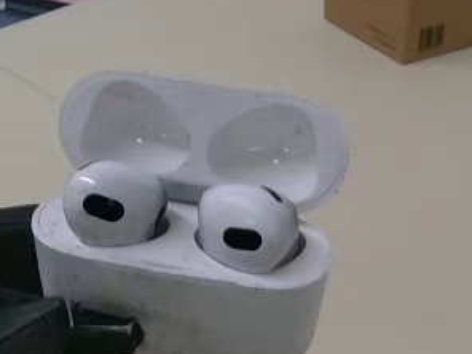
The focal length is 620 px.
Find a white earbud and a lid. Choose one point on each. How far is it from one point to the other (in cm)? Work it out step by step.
White earbud: pixel (112, 201), depth ~ 10.9 cm
Lid: pixel (201, 136), depth ~ 11.0 cm
Offset in the image plane ~ 1.9 cm
Depth offset = 11.0 - 10.9 = 0.1 cm
Distance = sqrt(offset in the image plane**2 + depth offset**2) = sqrt(1.9**2 + 0.1**2) = 1.9 cm
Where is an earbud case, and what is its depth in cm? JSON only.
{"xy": [212, 319], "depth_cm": 11.2}
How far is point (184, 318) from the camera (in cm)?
11.3
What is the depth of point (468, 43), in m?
0.549
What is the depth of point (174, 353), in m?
0.119
